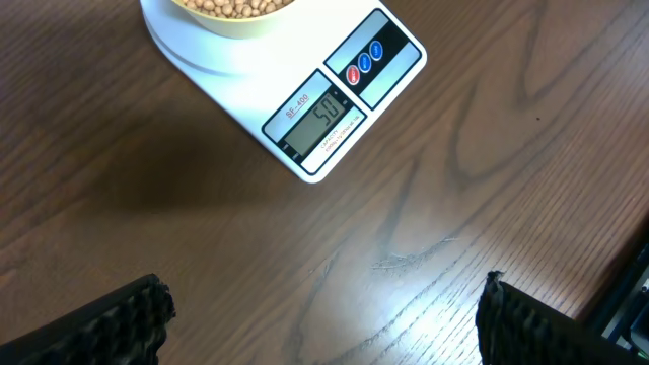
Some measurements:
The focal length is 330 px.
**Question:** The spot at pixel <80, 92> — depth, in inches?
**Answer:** around 10.5 in

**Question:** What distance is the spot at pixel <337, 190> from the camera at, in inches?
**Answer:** around 10.9 in

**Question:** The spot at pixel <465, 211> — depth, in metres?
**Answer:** around 0.284 m

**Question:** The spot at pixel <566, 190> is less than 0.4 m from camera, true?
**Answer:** yes

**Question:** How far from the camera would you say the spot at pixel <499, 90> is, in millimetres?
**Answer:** around 297 mm

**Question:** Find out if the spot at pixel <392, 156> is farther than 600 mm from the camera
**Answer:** no

